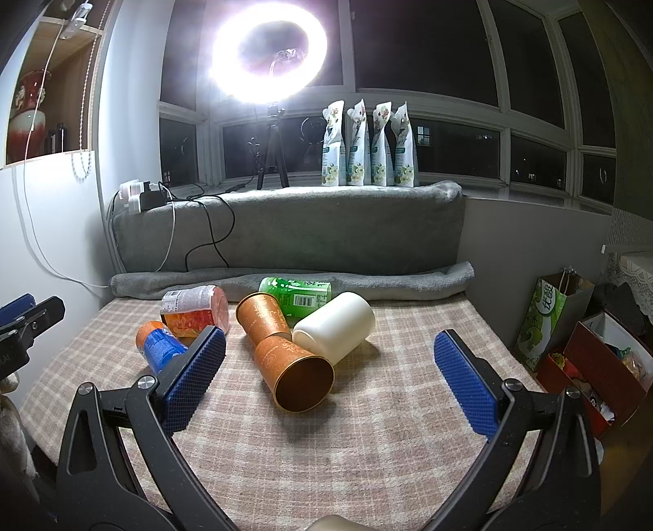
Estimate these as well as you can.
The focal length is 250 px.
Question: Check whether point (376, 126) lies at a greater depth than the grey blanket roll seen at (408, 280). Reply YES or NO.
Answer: YES

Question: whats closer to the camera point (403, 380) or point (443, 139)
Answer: point (403, 380)

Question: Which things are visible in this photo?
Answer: The photo shows a lit ring light, four upright pouches, several cups and cans on a checked cloth, a paper bag, a red box, a vase and some gripper jaws.

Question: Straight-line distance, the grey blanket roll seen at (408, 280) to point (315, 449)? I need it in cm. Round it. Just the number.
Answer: 33

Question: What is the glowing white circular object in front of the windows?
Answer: It is a ring light mounted on a stand.

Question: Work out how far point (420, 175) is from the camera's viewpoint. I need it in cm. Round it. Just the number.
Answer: 117

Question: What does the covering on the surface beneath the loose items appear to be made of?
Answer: Woven checked fabric

